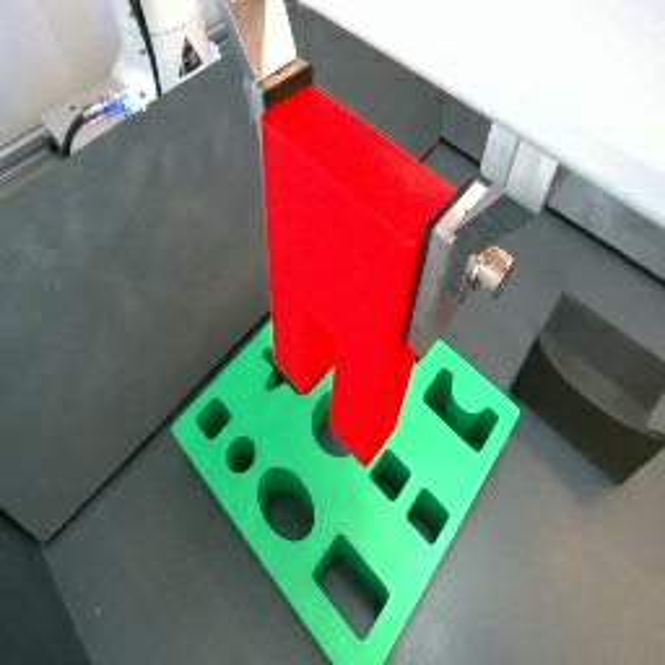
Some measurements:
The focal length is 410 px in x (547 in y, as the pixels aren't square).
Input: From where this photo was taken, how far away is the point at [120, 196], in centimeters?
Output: It's 39.5 centimeters away.
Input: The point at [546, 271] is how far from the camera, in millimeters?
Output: 521 millimeters or so.
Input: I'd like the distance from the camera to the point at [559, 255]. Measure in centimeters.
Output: Somewhere near 53.3 centimeters.
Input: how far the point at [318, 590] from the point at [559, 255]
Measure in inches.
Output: Close to 17.6 inches.
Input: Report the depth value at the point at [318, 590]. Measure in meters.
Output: I'd estimate 0.311 meters.
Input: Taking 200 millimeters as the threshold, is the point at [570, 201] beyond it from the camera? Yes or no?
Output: yes
